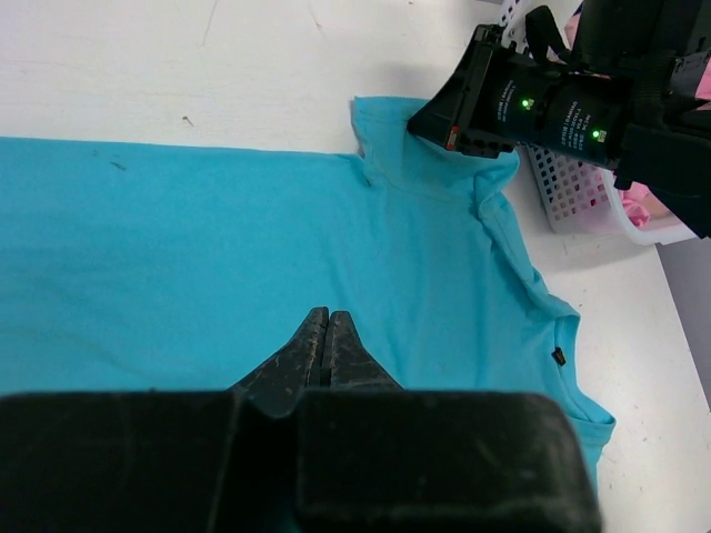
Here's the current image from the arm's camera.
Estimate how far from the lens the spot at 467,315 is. About 0.424 meters.
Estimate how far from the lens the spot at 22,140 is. About 0.296 meters.
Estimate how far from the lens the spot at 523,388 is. About 0.436 meters.
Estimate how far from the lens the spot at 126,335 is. About 0.297 meters.
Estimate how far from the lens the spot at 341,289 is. About 0.373 meters.
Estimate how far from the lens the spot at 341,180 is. About 0.398 meters.
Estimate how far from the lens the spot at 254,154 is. About 0.367 meters.
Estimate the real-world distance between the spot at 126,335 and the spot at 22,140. About 0.152 meters.
